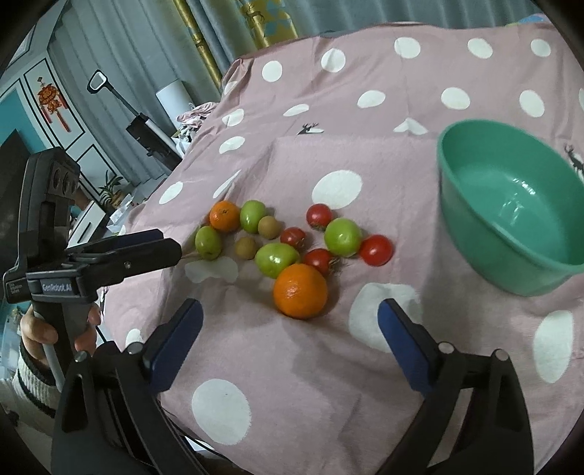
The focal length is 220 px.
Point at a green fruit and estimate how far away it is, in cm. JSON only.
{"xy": [343, 238], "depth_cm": 18.9}
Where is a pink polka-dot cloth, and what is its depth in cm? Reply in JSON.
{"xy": [339, 122], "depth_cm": 41.4}
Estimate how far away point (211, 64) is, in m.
0.865
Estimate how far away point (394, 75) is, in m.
0.391
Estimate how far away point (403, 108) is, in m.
0.371
